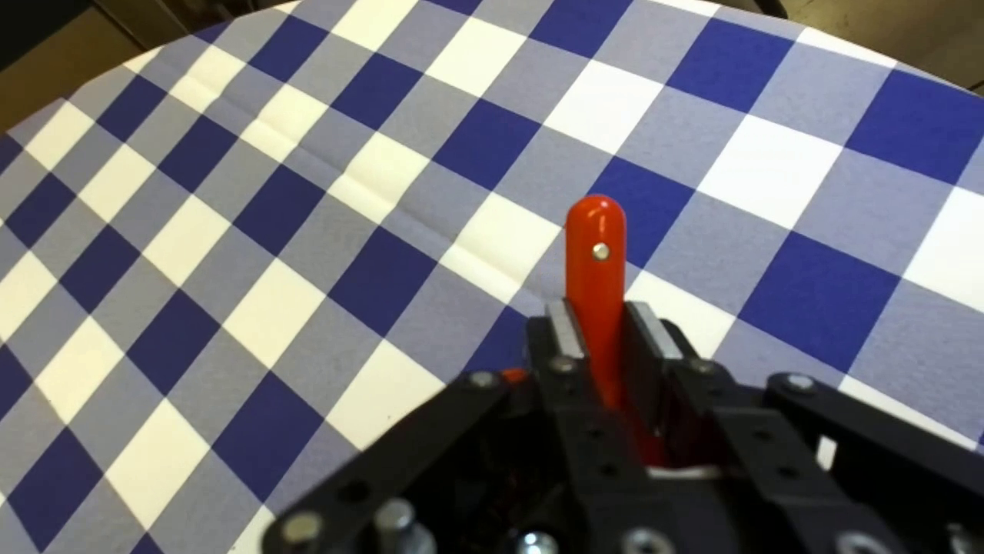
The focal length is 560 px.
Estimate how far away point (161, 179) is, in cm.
34.2
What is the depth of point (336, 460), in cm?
24.0
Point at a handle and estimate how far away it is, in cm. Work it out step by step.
Position in the image: (596, 238)
Endpoints: (569, 302), (623, 302)
Size in pixels = 623 − 569 = 54 px
True size ≈ 1.5 cm
Distance = focal length × true size / size in pixels = 560 × 1.5 / 54 = 15.6 cm
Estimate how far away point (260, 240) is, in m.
0.301
